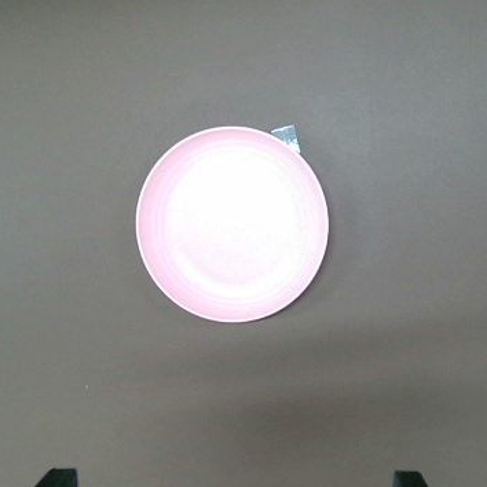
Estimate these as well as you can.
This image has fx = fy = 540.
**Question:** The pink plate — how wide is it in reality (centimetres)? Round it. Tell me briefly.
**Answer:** The true width of the pink plate is 19 cm.

